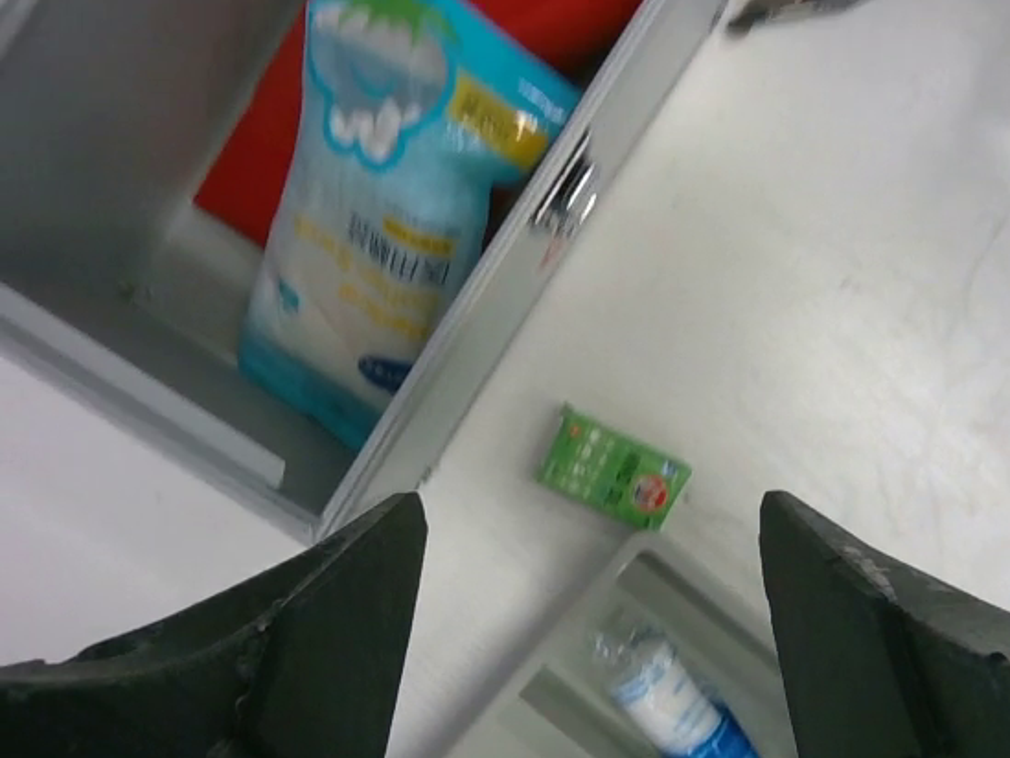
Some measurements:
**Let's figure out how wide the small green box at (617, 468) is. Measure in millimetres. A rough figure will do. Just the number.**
33

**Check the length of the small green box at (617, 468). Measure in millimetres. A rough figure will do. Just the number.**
56

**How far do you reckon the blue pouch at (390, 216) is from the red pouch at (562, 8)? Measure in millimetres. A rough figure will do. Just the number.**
98

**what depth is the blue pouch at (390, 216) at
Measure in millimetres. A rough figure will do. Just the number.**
241

